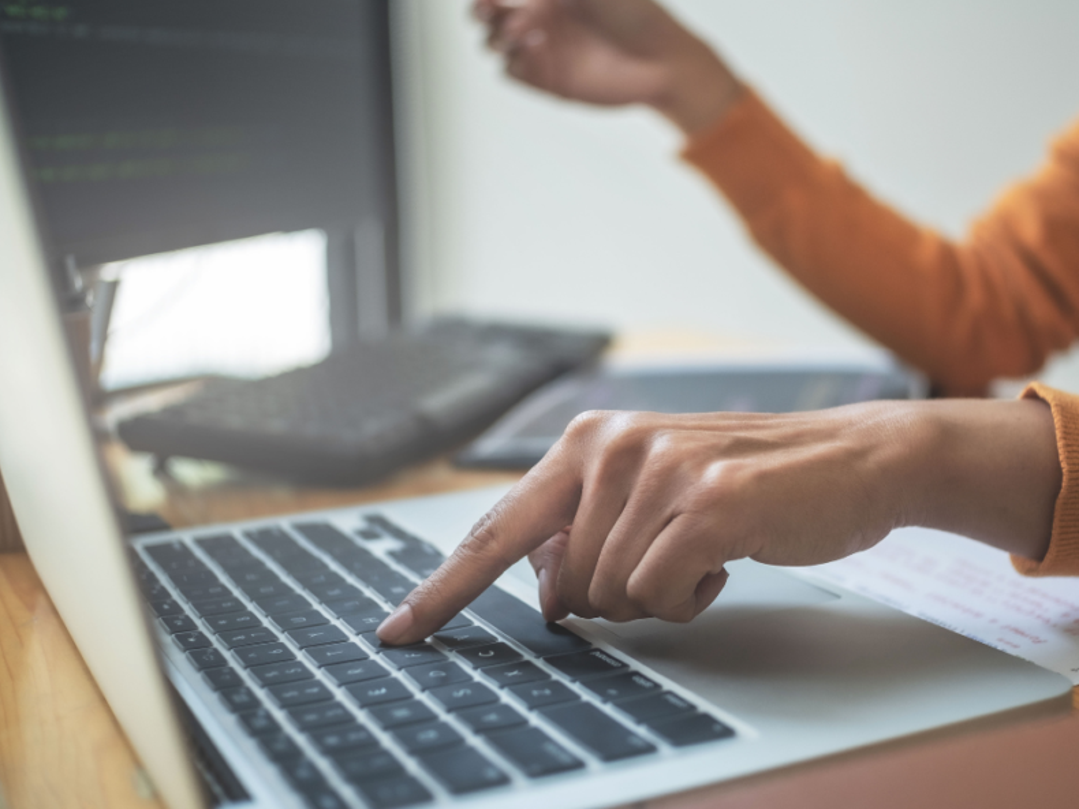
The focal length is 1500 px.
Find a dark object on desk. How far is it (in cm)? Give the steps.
Location: (365, 402)
Opposite edges: (126, 444), (609, 339)
Size in the image = sqrt((609 - 126)^2 + (444 - 339)^2) = 494 px
Real size: about 24.5 cm
Depth = focal length * real size / size in the image = 1500 * 24.5 / 494 = 74.4 cm
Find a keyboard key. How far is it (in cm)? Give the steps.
Location: (525, 625)
Opposite edges: (475, 597), (579, 649)
Size in the image = sqrt((579 - 475)^2 + (649 - 597)^2) = 116 px
Real size: about 3.9 cm
Depth = focal length * real size / size in the image = 1500 * 3.9 / 116 = 50.4 cm
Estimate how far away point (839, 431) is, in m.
0.519
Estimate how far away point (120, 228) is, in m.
0.716
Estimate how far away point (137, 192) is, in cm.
72.5
